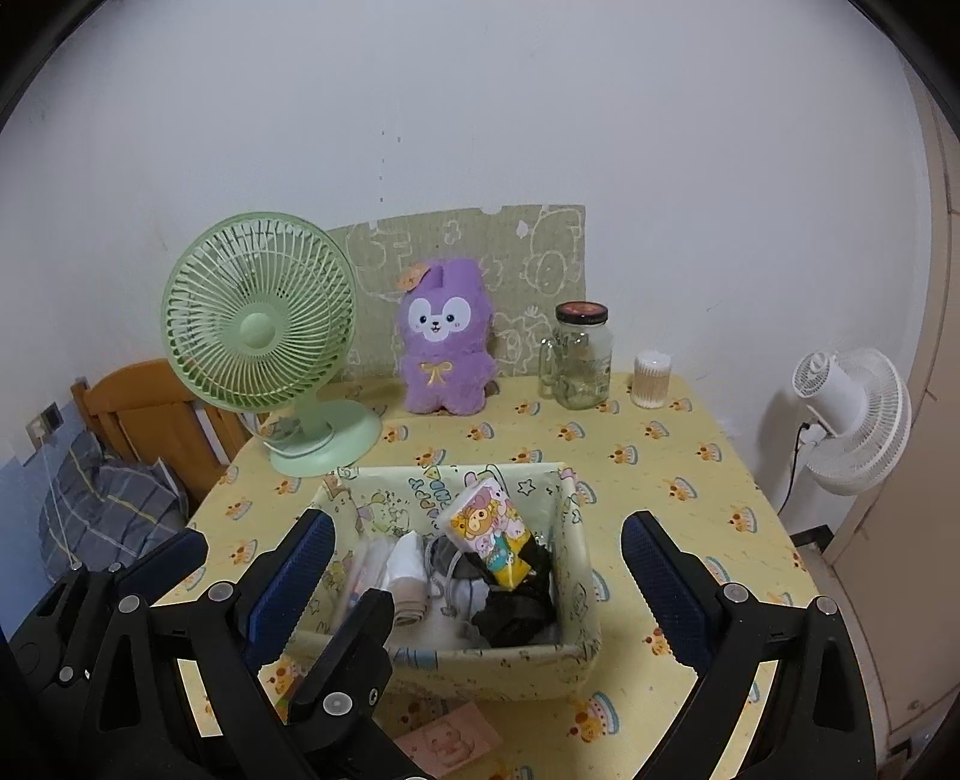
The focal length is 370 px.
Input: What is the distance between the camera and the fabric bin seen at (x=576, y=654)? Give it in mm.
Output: 145
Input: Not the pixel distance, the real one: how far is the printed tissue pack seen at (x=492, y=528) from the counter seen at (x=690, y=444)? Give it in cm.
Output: 31.2
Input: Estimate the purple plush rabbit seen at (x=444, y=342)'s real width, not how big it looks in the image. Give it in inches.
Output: 5.1
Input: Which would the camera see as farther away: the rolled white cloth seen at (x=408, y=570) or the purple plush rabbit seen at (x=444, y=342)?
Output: purple plush rabbit
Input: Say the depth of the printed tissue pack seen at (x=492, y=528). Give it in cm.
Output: 23.9
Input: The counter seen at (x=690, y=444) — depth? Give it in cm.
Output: 41.0
